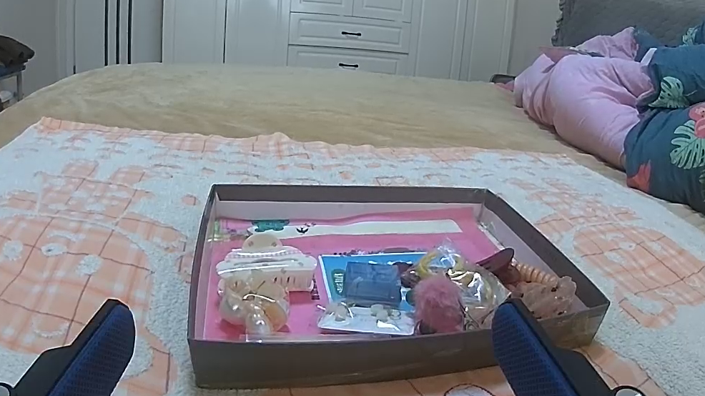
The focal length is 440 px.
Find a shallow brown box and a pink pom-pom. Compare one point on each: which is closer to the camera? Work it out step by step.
Shallow brown box: pixel (225, 363), depth ≈ 23.2 cm
Pink pom-pom: pixel (436, 296), depth ≈ 27.3 cm
Comparison: 23.2 < 27.3
Closer: shallow brown box
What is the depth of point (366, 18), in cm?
267.8
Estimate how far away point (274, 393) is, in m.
0.240
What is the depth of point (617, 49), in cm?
139.6
